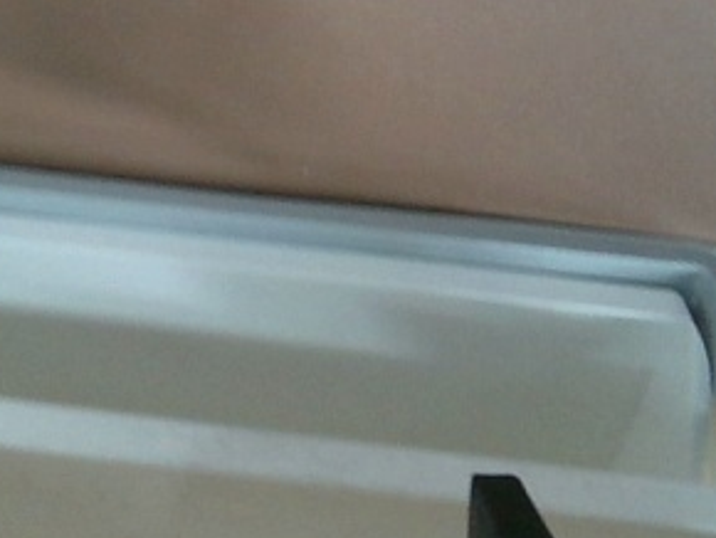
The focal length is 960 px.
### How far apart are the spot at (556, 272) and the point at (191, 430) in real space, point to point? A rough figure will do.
11 cm

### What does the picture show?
It shows a blurry close-up of a pale, rimmed, tray-like or drawer-like structure against a plain brown surface, with a black tip at the bottom.

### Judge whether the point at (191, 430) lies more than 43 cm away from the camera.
no

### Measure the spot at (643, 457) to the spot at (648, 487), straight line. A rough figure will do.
8 cm

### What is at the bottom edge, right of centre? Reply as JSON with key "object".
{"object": "black tapered tip, probably a gripper finger"}

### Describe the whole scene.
A blurry close-up shows a pale grey-white, stepped surface with a bluish-grey rim that curves down at the right. Above it is a plain brown surface. A dark tapered tip, probably part of the gripper, pokes in from the bottom edge.

